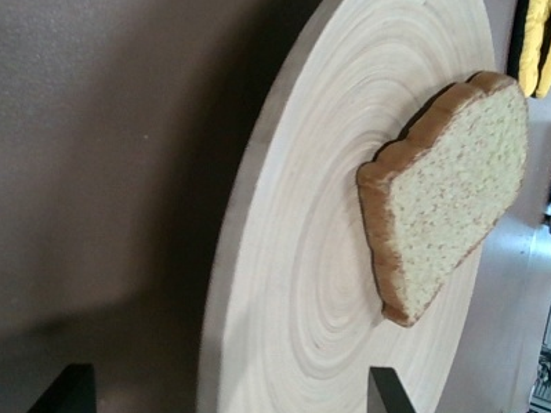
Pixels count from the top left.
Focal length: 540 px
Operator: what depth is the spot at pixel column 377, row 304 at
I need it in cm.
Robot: 33.1 cm
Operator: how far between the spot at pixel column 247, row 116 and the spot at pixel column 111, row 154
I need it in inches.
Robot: 2.7 in
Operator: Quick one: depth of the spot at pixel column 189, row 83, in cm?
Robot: 18.3 cm
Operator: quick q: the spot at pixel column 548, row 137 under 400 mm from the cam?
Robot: No
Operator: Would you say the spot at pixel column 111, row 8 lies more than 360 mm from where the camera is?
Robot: No
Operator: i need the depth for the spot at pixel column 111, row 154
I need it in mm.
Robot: 162 mm
